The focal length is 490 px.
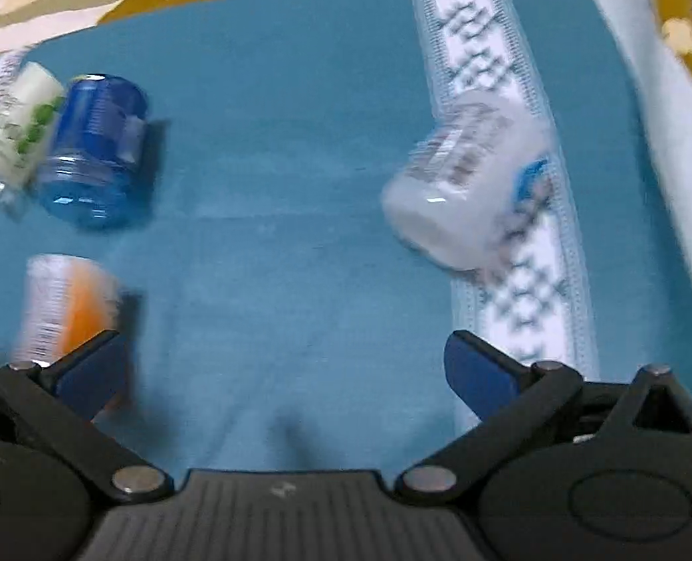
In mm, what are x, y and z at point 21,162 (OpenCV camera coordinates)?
(-236, -81, 298)

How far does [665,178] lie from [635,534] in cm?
23.6

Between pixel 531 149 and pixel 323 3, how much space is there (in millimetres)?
219

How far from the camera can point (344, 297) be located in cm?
26.7

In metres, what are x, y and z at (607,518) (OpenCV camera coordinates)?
(0.033, 0.030, 0.050)

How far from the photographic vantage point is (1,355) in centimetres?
28.6

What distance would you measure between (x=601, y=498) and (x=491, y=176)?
17.8 cm

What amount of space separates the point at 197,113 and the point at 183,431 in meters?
0.213

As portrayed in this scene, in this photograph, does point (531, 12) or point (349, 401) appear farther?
point (531, 12)

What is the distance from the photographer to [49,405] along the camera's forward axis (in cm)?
7.1

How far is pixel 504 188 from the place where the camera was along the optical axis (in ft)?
0.708

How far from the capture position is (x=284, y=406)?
252 mm

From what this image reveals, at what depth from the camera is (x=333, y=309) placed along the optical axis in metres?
0.265

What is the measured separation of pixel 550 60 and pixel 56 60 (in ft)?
1.407

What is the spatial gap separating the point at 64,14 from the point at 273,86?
0.673m

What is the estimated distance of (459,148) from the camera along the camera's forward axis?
0.710 feet

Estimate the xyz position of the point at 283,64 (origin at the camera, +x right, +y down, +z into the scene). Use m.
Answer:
(-0.042, -0.153, 0.325)

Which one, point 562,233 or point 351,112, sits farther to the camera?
point 351,112

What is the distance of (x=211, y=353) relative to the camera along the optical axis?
26.7 cm

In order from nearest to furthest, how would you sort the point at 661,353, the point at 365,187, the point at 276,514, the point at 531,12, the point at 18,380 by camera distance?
the point at 276,514 → the point at 18,380 → the point at 661,353 → the point at 365,187 → the point at 531,12

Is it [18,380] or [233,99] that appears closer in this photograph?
[18,380]

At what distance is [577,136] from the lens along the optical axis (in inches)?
10.69

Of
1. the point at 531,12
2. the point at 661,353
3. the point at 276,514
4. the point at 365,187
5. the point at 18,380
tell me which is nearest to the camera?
the point at 276,514
